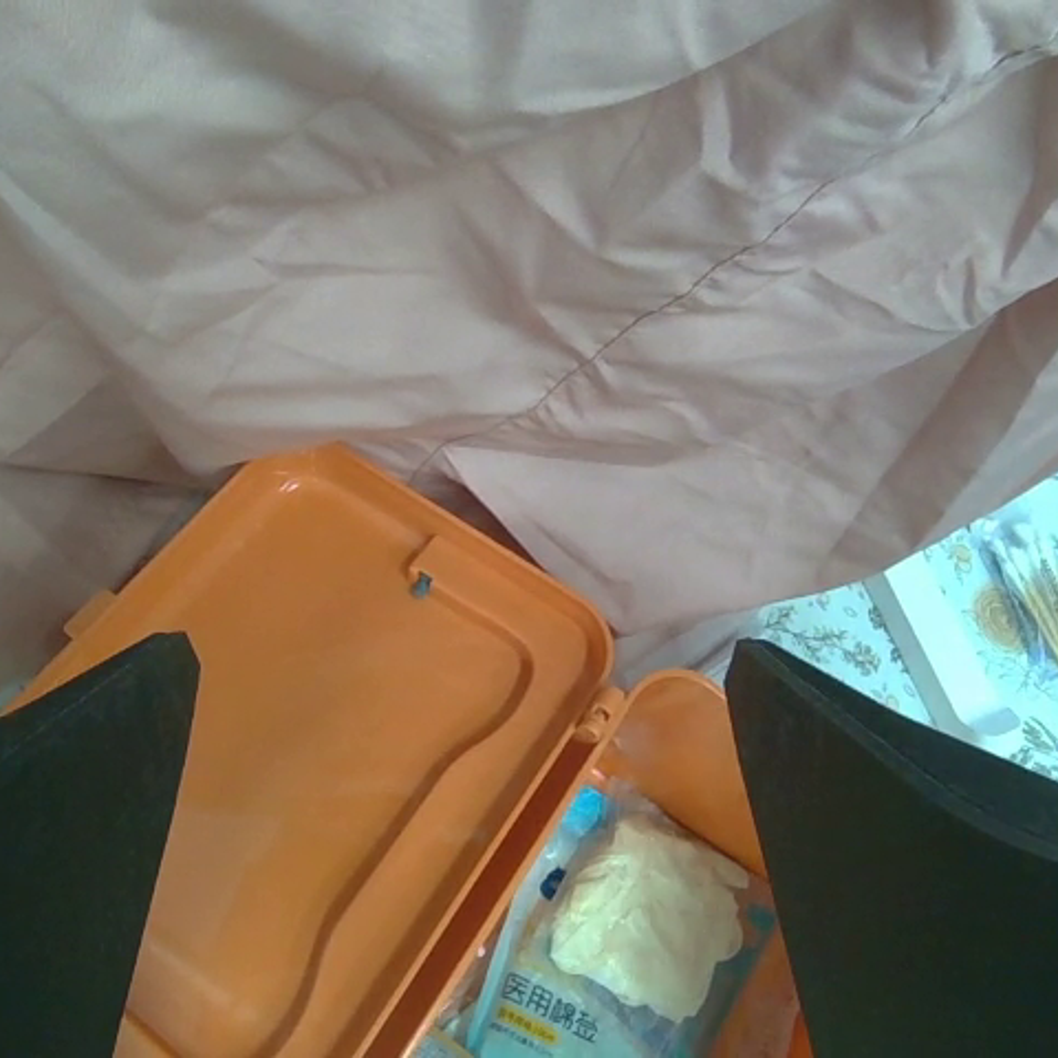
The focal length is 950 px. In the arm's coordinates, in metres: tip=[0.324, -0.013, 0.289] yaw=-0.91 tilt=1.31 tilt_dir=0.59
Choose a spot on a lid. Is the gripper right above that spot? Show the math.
Lid: pixel (406, 704)
Where the gripper would land: (326, 822)
Error right in the picture ~ 0.025 m
Error up in the picture ~ 0.042 m
Picture right, in the arm's axes = (cos(yaw), sin(yaw)) = (cos(-0.91), sin(-0.91)) = (0.614, -0.790)
Picture up, in the arm's axes = (-sin(yaw), cos(yaw)) = (0.790, 0.614)
Move = error right * picture right + error up * picture up = 0.025 * (0.614, -0.790) + 0.042 * (0.790, 0.614) = (0.049, 0.006) m
Target = tip + move = (0.324, -0.013) + (0.049, 0.006) = (0.373, -0.007) m
Distance to move = sqrt(0.049**2 + 0.006**2) = 0.049 m
Lined up (within 0.02 m)? 0.049 >= 0.02, so no
